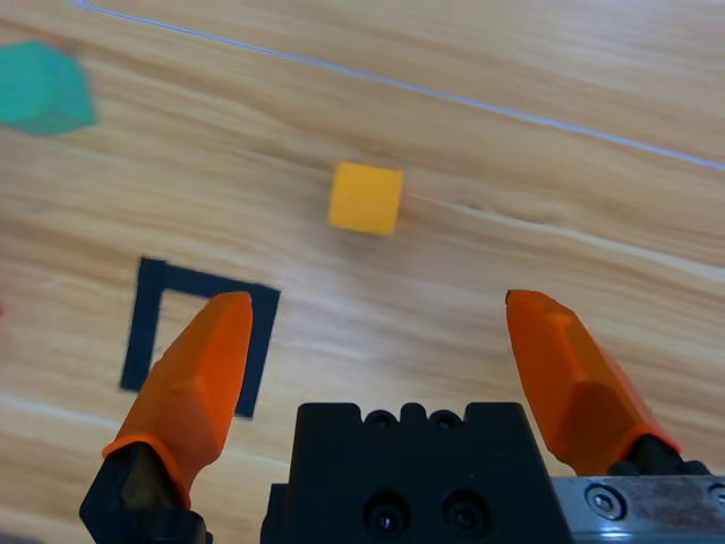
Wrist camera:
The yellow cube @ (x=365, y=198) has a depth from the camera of 26.5 cm.
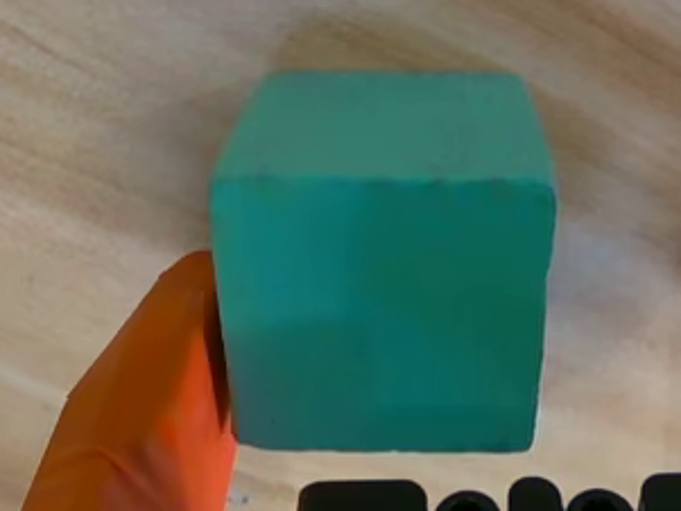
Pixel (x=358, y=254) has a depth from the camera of 10.6 cm.
